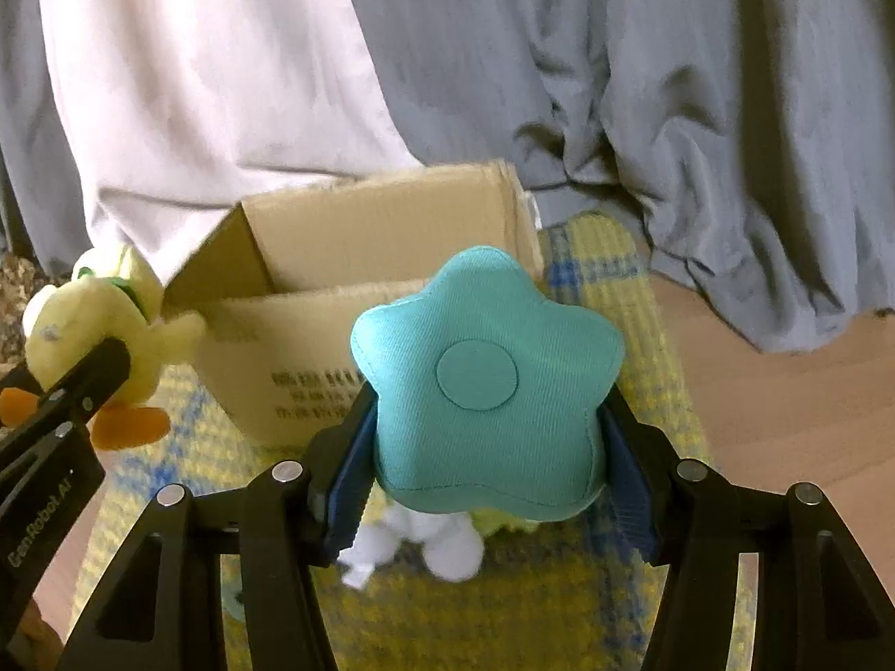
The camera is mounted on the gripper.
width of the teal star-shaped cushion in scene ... 0.063 m
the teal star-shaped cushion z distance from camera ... 0.102 m
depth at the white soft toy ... 0.210 m
